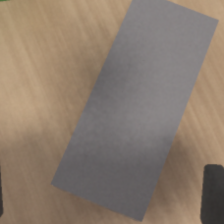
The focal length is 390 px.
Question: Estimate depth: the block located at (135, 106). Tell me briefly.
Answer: 23.9cm or so.

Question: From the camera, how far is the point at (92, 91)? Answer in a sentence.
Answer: The point at (92, 91) sits about 24.1cm away.

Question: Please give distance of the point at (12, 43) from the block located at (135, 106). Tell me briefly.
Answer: Just about 11.3cm.

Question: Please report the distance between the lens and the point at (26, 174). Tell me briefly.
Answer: Around 26.8cm.

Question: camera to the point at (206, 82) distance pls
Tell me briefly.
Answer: Roughly 28.6cm.

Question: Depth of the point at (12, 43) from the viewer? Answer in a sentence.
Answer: The camera is 29.4cm from the point at (12, 43).

